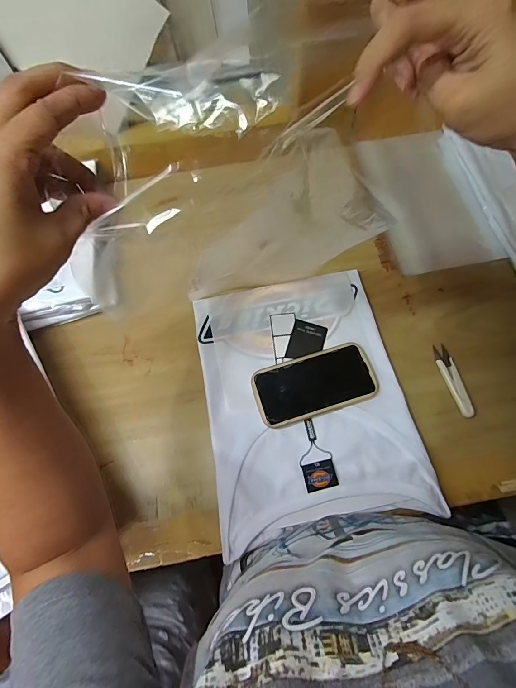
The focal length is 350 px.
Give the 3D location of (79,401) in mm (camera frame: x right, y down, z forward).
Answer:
(-250, 80, 486)

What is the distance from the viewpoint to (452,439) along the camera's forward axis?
46.3cm

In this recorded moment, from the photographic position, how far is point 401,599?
0.228 metres

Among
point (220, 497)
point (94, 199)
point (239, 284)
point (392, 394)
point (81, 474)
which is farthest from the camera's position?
point (239, 284)

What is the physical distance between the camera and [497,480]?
17.44 inches

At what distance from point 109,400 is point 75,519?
10.24 inches

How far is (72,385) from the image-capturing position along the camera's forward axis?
494 mm

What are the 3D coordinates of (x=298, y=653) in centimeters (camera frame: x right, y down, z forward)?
(2.4, 17.9, 20.1)

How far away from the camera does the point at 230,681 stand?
7.57 inches

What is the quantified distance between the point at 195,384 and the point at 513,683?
0.405 m

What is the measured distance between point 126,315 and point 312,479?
0.351 meters

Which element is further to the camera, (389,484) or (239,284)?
(239,284)

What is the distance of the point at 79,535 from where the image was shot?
246 mm

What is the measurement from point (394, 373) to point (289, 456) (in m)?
0.182

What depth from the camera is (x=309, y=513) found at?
0.415m

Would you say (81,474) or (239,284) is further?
(239,284)

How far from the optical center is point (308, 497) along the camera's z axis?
42.2cm

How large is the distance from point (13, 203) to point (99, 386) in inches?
14.75

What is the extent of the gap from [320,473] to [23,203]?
39.5 cm

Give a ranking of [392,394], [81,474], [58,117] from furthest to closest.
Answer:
1. [392,394]
2. [81,474]
3. [58,117]

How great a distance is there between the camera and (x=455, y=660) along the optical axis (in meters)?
0.185

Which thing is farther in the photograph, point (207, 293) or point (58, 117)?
point (207, 293)

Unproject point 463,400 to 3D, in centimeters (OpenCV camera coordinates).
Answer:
(27.6, 7.6, 46.7)
